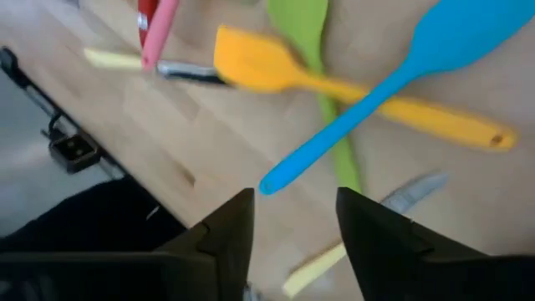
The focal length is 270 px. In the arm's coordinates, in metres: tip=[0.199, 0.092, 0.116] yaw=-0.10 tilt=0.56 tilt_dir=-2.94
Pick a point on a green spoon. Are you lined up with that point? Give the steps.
Green spoon: pixel (322, 99)
Spot straight below the gripper: (353, 126)
Error right in the picture ≈ -0.032 m
Error up in the picture ≈ 0.004 m
Picture right, in the arm's axes = (cos(yaw), sin(yaw)) = (cos(-0.10), sin(-0.10)) = (0.995, -0.100)
Picture up, in the arm's axes = (-sin(yaw), cos(yaw)) = (0.100, 0.995)
Move = error right × picture right + error up × picture up = -0.032 × (0.995, -0.100) + 0.004 × (0.100, 0.995) = (-0.031, 0.007) m
Target = tip + move = (0.199, 0.092) + (-0.031, 0.007) = (0.168, 0.099) m
Length of the move = √((-0.031)² + 0.007²) = 0.032 m
Lined up (within 0.02 m)? 0.032 ≥ 0.02, so no
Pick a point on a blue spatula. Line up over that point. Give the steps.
Blue spatula: pixel (393, 84)
Spot straight below the gripper: (353, 126)
Error right in the picture ≈ 0.015 m
Error up in the picture ≈ 0.024 m
Picture right, in the arm's axes = (cos(yaw), sin(yaw)) = (cos(-0.10), sin(-0.10)) = (0.995, -0.100)
Picture up, in the arm's axes = (-sin(yaw), cos(yaw)) = (0.100, 0.995)
Move = error right × picture right + error up × picture up = 0.015 × (0.995, -0.100) + 0.024 × (0.100, 0.995) = (0.017, 0.022) m
Target = tip + move = (0.199, 0.092) + (0.017, 0.022) = (0.216, 0.114) m
Length of the move = √(0.017² + 0.022²) = 0.028 m
Lined up before moving (within 0.02 m)? 0.028 ≥ 0.02, so no
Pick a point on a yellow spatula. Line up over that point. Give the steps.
Yellow spatula: pixel (333, 87)
Spot straight below the gripper: (353, 126)
Error right in the picture ≈ -0.024 m
Error up in the picture ≈ 0.015 m
Picture right, in the arm's axes = (cos(yaw), sin(yaw)) = (cos(-0.10), sin(-0.10)) = (0.995, -0.100)
Picture up, in the arm's axes = (-sin(yaw), cos(yaw)) = (0.100, 0.995)
Move = error right × picture right + error up × picture up = -0.024 × (0.995, -0.100) + 0.015 × (0.100, 0.995) = (-0.022, 0.017) m
Target = tip + move = (0.199, 0.092) + (-0.022, 0.017) = (0.177, 0.109) m
Length of the move = √((-0.022)² + 0.017²) = 0.028 m
Lined up before moving (within 0.02 m)? 0.028 ≥ 0.02, so no
